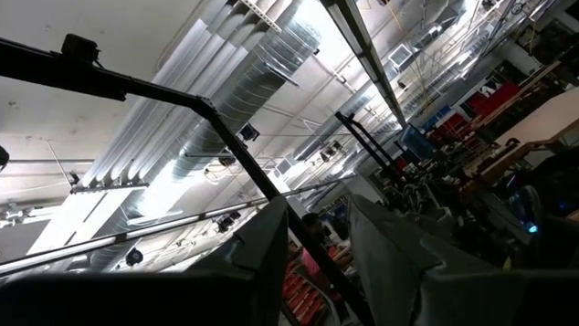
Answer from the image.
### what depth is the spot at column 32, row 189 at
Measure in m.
~2.631 m

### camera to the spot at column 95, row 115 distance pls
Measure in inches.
~98.3 in

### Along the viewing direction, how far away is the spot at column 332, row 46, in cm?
~408.1 cm

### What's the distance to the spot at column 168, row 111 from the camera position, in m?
~2.404 m

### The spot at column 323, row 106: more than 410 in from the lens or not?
no

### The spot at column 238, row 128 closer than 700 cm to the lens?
yes

